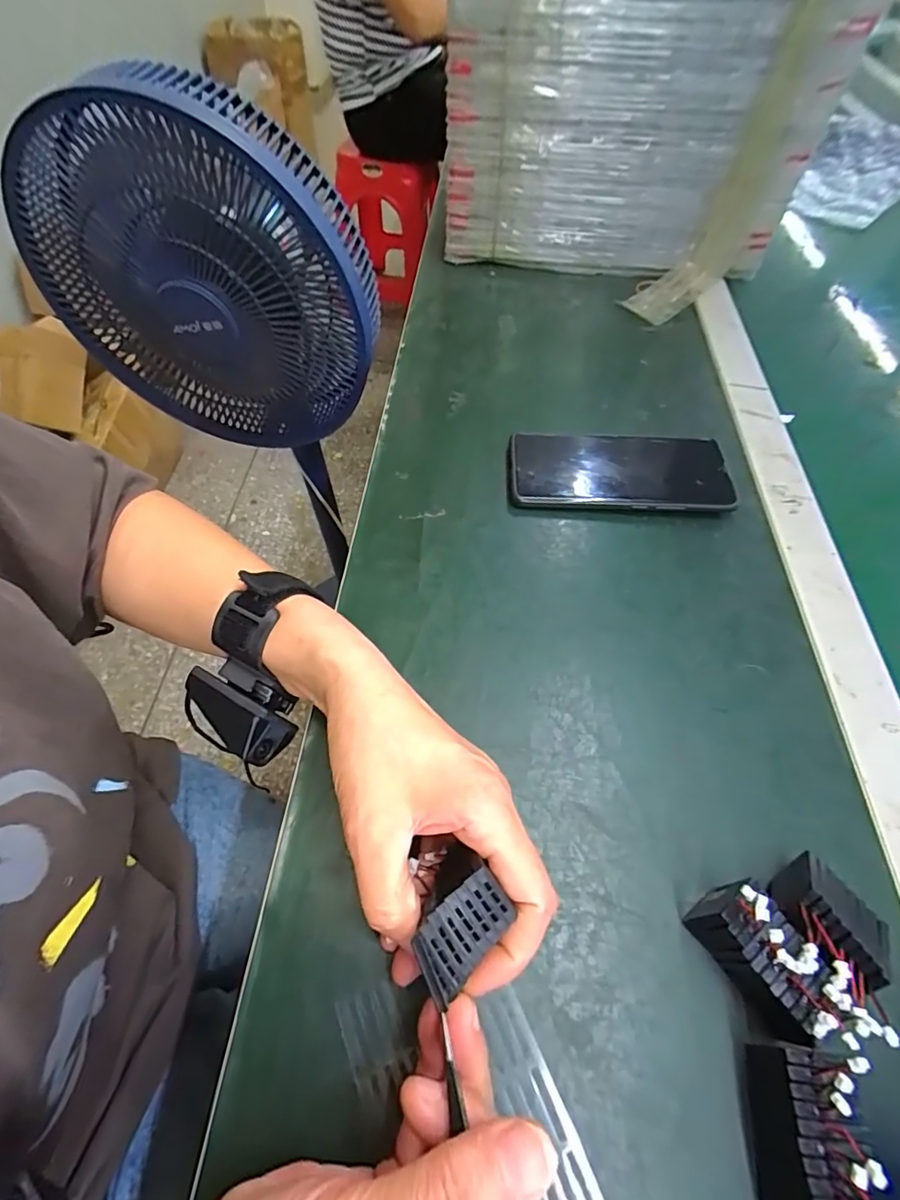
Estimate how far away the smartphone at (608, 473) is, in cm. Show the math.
Edge pixels: (507, 470), (730, 476)
Real size parallel to the image plane: about 17.2 cm
Size in pixels = sqrt((730 - 507)^2 + (476 - 470)^2) = 223 px
Focal length: about 500 px
Distance = focal length * real size / size in pixels = 500 * 17.2 / 223 = 38.6 cm
